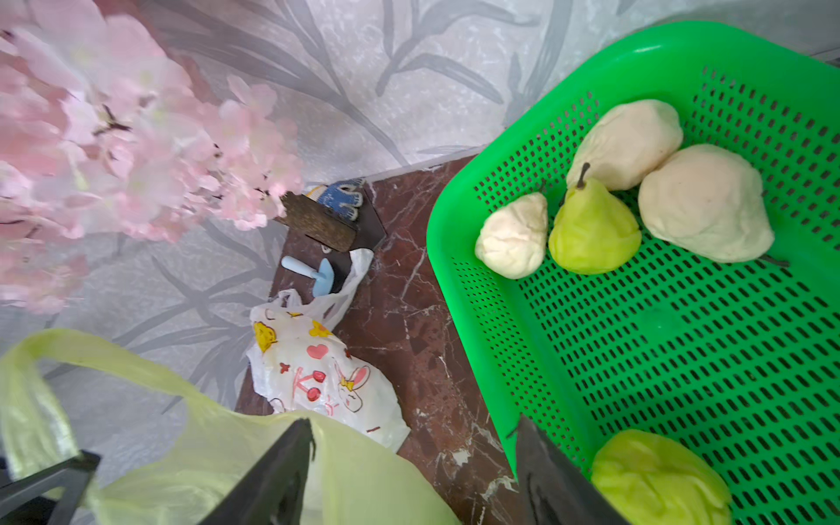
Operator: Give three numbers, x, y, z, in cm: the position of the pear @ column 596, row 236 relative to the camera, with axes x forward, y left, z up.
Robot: 24.7, -15.6, 2.2
